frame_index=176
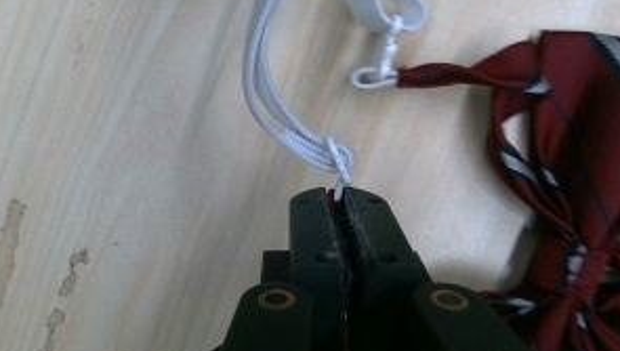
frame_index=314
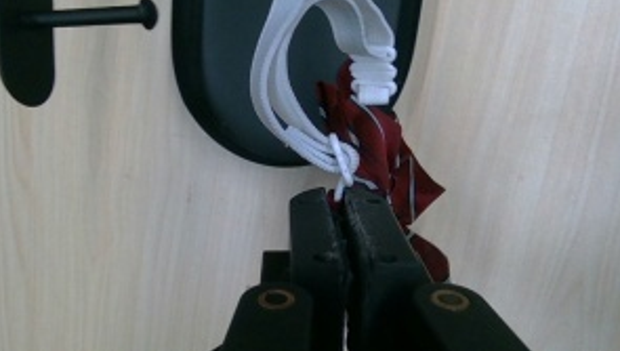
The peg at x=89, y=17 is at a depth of 0.135 m.
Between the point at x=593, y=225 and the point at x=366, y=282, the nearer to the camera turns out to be the point at x=366, y=282.
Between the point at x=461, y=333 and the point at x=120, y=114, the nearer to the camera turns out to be the point at x=461, y=333.
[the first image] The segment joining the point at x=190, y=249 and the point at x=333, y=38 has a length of 0.080 m.
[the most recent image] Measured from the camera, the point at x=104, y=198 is 0.350 m away.
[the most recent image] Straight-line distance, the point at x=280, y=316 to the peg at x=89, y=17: 0.113 m.
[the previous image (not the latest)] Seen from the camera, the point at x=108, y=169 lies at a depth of 0.145 m.
